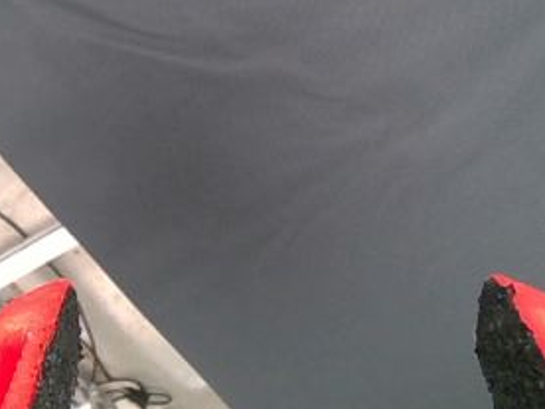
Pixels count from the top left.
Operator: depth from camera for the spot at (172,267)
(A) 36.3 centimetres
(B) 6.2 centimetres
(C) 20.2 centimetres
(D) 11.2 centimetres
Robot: A
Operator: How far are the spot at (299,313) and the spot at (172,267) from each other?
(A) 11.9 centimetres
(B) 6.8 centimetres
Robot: B
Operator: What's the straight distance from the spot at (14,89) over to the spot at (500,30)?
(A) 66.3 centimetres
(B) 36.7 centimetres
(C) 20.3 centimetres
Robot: C
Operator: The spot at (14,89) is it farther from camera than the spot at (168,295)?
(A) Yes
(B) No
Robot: B
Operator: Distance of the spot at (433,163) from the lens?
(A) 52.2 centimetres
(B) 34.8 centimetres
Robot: B
